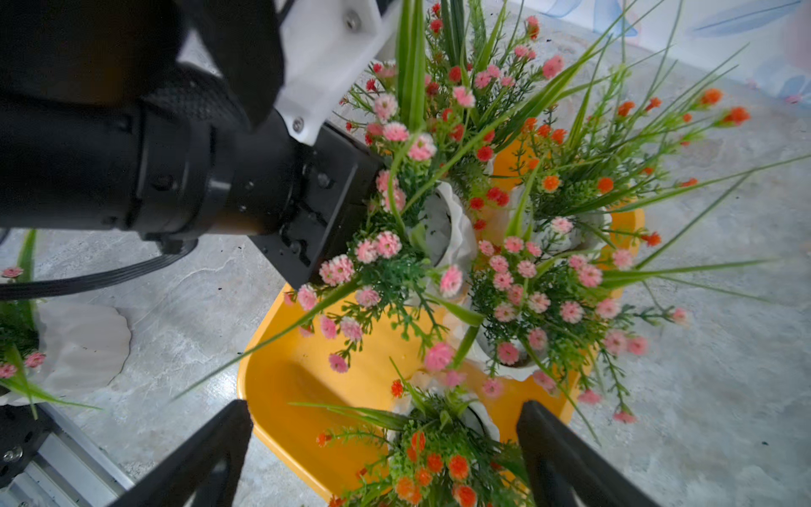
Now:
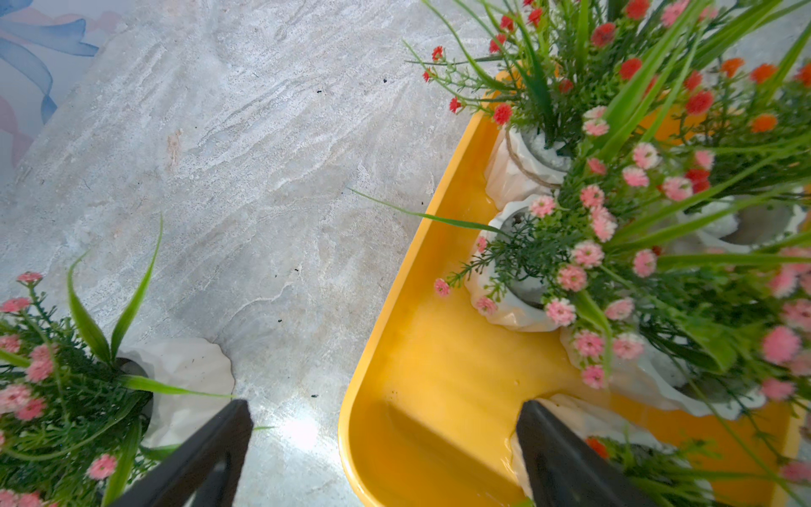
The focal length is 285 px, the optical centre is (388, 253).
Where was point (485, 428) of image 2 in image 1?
[373, 391]
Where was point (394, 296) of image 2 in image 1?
hidden
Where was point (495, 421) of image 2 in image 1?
[381, 386]
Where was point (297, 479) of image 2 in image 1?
hidden
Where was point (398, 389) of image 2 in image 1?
[309, 354]
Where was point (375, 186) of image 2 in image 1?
hidden
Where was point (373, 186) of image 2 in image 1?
hidden
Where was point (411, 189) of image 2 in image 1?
hidden
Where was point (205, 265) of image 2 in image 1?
hidden
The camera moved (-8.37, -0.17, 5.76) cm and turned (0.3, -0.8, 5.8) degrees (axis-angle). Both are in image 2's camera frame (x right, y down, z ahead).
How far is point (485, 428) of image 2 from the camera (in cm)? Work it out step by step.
In image 1: (373, 391)
Lens distortion: small, but non-square pixels can throw off triangulation
Estimated depth ~ 25.1 cm
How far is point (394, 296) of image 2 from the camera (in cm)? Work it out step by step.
In image 1: hidden, so can't triangulate
Estimated depth ~ 21.5 cm
